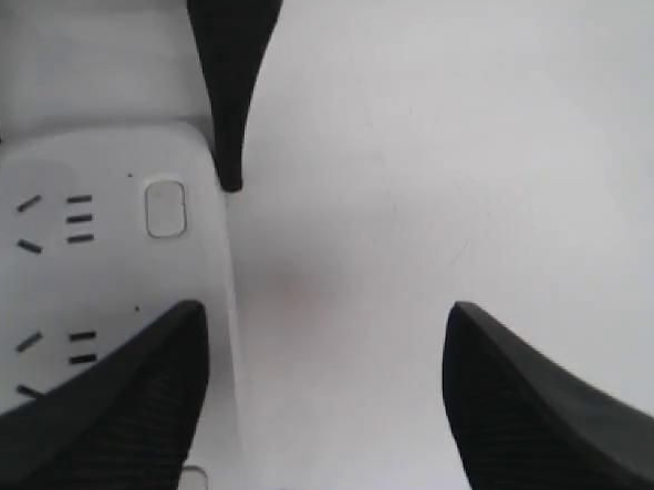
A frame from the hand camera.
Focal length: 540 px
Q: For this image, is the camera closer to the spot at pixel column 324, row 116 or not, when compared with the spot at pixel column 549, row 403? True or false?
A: false
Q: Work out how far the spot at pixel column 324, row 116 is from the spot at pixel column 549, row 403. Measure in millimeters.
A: 151mm
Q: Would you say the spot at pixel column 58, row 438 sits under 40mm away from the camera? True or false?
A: false
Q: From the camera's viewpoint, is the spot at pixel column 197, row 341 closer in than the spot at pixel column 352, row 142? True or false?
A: true
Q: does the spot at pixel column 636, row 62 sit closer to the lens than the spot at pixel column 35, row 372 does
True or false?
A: false
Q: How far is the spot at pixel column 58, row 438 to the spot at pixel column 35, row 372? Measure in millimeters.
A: 101mm
